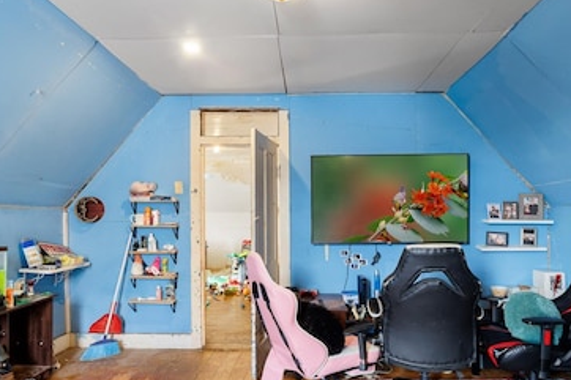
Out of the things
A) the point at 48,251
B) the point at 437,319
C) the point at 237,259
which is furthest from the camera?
the point at 237,259

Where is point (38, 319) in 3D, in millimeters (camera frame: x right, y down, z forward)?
(-2143, 1141, 3328)

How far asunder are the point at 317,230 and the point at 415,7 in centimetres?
213

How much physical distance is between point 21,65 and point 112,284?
2307mm

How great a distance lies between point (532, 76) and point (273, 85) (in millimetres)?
2127

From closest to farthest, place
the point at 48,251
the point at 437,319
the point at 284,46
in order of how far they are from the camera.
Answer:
1. the point at 437,319
2. the point at 284,46
3. the point at 48,251

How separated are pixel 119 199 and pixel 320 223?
211 cm

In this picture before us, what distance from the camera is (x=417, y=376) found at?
321 centimetres

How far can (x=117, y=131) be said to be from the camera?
3.91 m

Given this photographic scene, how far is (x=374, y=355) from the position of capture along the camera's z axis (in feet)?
7.90

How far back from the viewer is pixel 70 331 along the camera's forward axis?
394cm

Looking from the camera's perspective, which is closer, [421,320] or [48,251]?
[421,320]

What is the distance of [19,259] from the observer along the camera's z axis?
348 cm

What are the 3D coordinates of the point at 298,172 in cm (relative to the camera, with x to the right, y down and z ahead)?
(15, -16, 402)

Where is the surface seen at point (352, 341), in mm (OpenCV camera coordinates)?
(482, 1091, 2658)

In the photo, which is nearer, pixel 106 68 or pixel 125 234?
pixel 106 68

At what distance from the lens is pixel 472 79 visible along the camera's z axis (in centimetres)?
342

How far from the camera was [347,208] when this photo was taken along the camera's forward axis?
388 cm

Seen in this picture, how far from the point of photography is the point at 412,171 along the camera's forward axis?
12.7 ft

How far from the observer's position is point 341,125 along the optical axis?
13.2 feet

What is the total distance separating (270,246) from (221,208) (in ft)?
15.4

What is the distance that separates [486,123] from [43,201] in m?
4.28

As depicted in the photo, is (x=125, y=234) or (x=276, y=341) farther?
(x=125, y=234)
